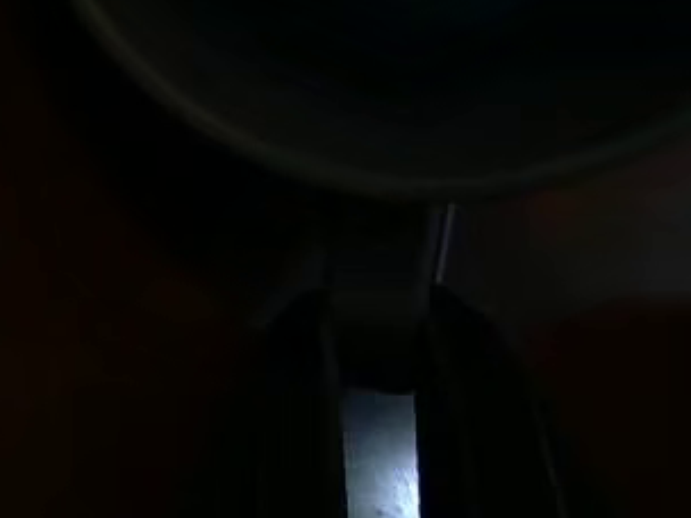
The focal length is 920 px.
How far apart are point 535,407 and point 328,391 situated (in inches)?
0.77

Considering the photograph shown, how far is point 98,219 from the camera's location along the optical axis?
0.12 metres

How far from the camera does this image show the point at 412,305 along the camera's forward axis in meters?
0.10

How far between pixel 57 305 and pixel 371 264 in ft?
0.14

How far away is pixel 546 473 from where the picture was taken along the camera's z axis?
0.08 m

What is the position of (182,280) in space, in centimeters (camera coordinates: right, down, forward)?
(-2.2, 0.3, 12.5)

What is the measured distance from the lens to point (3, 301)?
11.3 cm

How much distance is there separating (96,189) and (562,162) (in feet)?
0.22

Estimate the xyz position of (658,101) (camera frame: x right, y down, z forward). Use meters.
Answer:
(0.027, -0.014, 0.081)

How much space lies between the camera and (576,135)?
84 millimetres

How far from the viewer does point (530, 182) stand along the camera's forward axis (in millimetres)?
82

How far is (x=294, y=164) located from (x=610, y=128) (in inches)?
1.11

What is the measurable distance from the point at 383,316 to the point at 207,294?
32 mm

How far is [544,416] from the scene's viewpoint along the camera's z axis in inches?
3.52

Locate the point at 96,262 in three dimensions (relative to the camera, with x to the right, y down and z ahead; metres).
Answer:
(-0.033, 0.000, 0.120)

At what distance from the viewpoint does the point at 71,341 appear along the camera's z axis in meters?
0.12

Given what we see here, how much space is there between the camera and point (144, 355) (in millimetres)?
120
